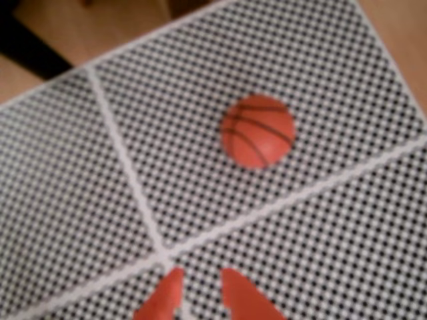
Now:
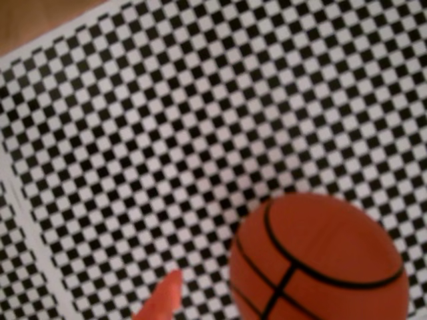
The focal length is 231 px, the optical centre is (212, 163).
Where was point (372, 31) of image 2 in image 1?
[285, 26]
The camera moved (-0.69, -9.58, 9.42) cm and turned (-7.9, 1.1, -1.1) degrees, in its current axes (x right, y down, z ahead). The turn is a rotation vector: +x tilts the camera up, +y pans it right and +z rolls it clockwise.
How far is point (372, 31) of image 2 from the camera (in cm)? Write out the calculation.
Same point in image 1: (285, 26)
Lens distortion: small
Corrected for the turn = (285, 26) rotated by (7.9, -1.1, 1.1) degrees = (290, -19)
Parallax in x = 290 - 372 = -82 px
Pixels from centre = 290 - 212 = 78 px
Depth = (focal length * move right - pixels from centre * move ahead) / parallax = (231 * (-0.69) - 78 * 9.42) / (-82) = (-159.39 - 734.76) / (-82) = -894.15 / (-82) = 10.9 cm
